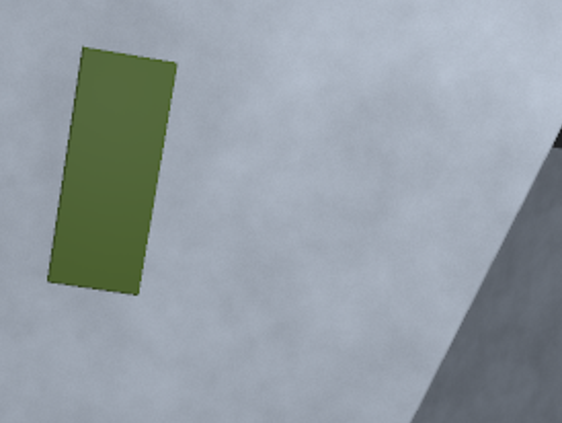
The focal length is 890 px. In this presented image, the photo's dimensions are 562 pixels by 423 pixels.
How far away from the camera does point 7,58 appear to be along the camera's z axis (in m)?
0.38

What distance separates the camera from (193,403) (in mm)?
426

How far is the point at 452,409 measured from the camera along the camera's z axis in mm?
1075

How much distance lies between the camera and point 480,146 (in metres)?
0.43

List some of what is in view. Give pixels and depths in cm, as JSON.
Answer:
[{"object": "block", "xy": [111, 171], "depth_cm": 37.2}]
